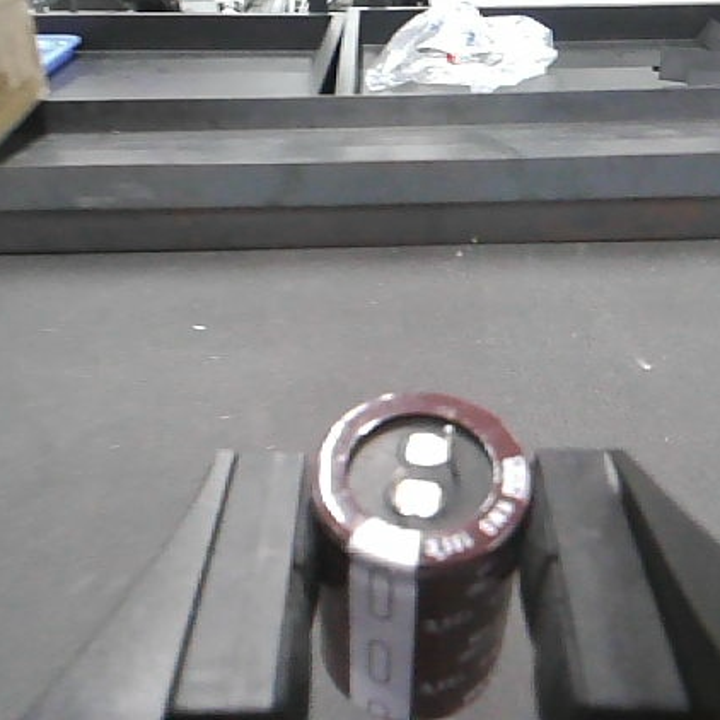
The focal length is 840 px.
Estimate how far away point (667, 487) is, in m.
0.46
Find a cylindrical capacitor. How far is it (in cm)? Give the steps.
Location: (422, 480)
Edges: (323, 557), (516, 557)
Size in the image = 516 - 323 = 193 px
True size ≈ 2.4 cm
Depth = focal length × true size / size in the image = 840 × 2.4 / 193 = 10.4 cm
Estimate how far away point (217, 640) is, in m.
0.08
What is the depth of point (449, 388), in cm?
53.3
